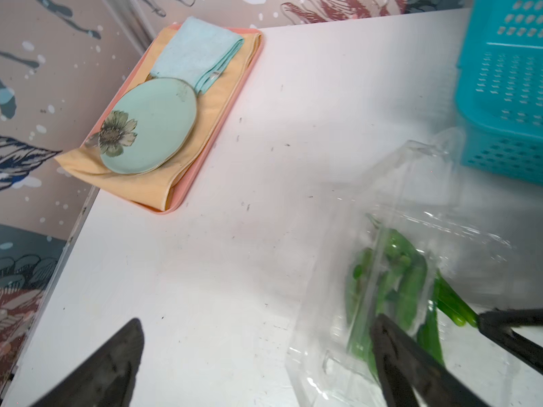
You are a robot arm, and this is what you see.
Which is closer to where the photo was taken from, pixel x=323, y=45 or pixel x=351, y=162?
Answer: Pixel x=351, y=162.
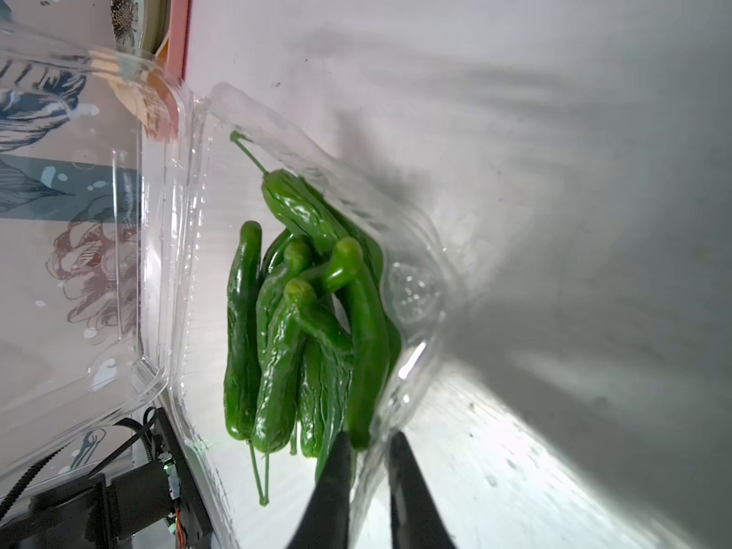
Which is closer to where the photo was taken from, pixel x=124, y=38 or pixel x=486, y=256?
Answer: Pixel x=486, y=256.
